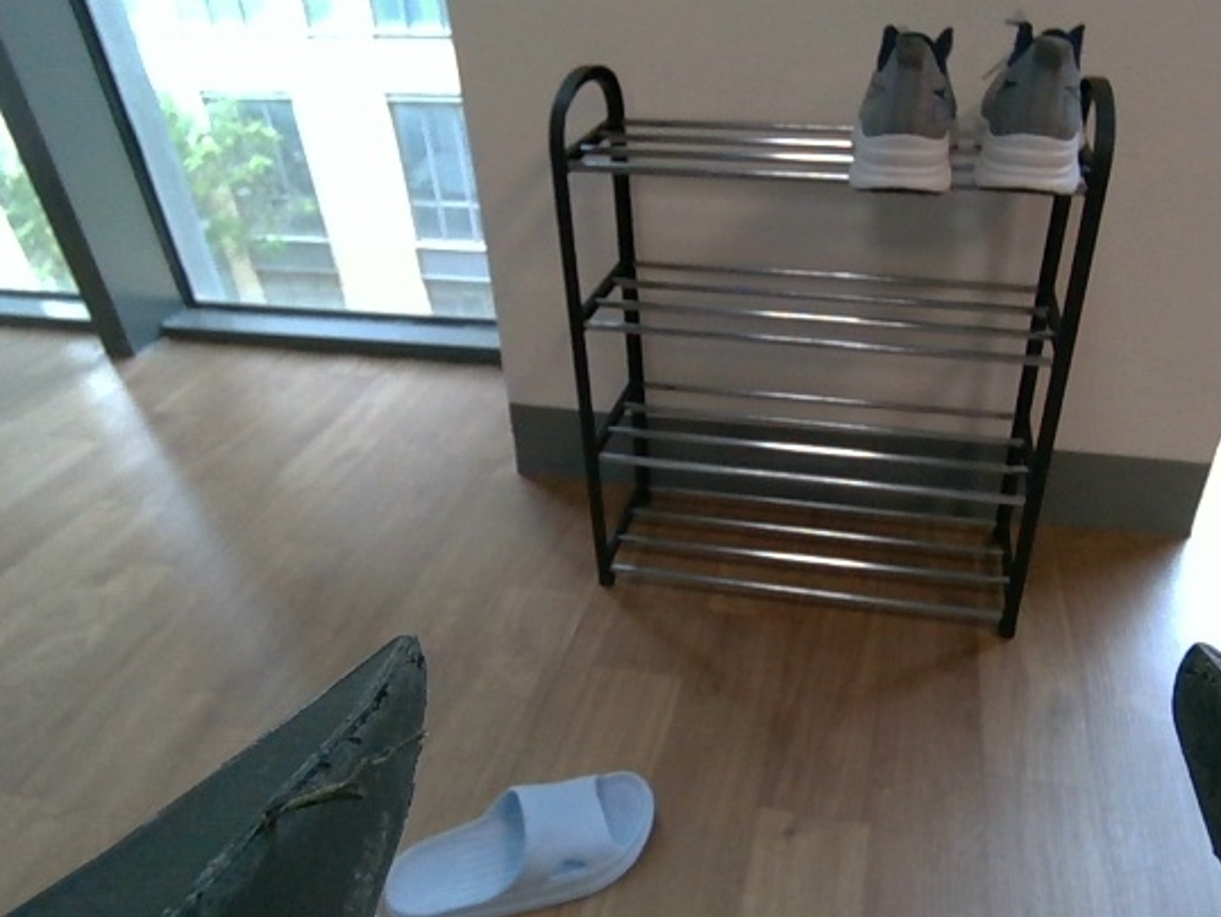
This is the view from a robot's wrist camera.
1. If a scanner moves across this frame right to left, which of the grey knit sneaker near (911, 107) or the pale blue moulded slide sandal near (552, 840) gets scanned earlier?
the grey knit sneaker
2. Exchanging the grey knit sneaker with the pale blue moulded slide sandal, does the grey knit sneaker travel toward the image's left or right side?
left
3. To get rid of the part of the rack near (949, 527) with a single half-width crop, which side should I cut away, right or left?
right
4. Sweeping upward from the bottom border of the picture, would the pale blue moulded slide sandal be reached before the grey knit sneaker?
yes
